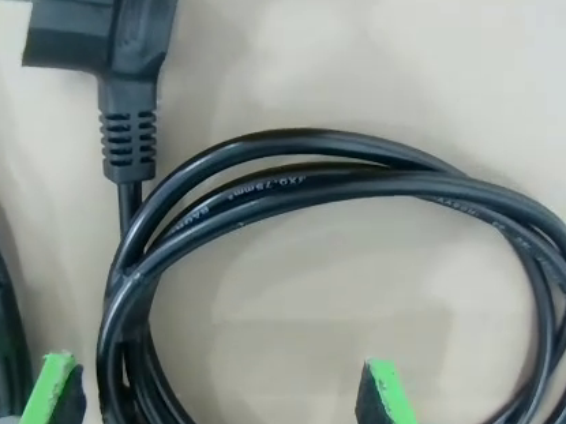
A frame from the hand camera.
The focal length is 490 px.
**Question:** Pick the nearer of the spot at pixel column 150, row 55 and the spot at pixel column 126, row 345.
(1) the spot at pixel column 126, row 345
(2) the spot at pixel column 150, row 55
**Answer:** 2

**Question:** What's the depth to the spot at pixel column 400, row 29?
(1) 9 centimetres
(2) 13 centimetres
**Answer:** 2

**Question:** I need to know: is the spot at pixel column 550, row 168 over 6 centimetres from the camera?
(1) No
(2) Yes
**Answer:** 2

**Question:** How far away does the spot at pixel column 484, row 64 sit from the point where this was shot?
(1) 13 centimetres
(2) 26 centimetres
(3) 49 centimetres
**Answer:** 1

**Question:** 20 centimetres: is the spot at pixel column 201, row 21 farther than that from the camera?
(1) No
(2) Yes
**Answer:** 1

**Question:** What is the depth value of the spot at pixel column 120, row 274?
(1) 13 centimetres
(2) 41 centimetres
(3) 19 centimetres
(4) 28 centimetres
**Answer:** 1

